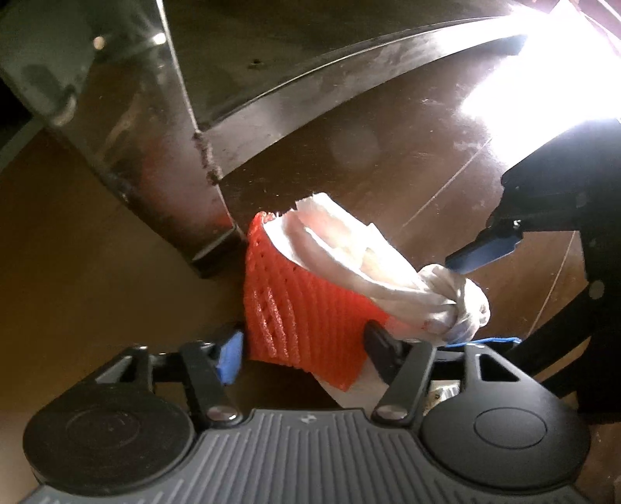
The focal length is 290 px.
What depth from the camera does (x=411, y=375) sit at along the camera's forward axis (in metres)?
0.08

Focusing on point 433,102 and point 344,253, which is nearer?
point 344,253

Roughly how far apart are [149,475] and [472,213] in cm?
26.5

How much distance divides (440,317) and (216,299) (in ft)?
0.45

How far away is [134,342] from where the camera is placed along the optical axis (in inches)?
6.78

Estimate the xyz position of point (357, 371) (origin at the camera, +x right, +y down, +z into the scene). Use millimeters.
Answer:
(24, 56, 134)

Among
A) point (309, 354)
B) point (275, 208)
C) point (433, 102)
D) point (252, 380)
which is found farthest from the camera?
point (433, 102)

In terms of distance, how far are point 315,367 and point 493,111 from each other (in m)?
0.33

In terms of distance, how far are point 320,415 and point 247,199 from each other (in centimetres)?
16.9

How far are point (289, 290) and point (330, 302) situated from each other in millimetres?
20

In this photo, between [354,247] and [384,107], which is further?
[384,107]

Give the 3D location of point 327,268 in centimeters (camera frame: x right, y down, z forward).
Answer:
(0.9, 0.5, 13.4)

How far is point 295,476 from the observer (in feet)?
0.14

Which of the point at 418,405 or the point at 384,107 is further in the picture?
the point at 384,107

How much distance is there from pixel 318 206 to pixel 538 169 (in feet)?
0.35

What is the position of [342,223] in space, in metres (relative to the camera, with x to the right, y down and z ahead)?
(0.017, -0.017, 0.141)

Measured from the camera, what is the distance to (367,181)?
0.22 meters

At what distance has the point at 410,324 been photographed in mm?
135

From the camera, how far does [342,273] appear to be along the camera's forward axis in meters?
0.13

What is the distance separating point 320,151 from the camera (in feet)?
0.71

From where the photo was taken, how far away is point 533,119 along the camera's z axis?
27.0cm

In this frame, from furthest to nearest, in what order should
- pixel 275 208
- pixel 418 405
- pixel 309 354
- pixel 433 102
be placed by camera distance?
1. pixel 433 102
2. pixel 275 208
3. pixel 309 354
4. pixel 418 405

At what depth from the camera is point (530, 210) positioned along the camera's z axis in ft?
0.30
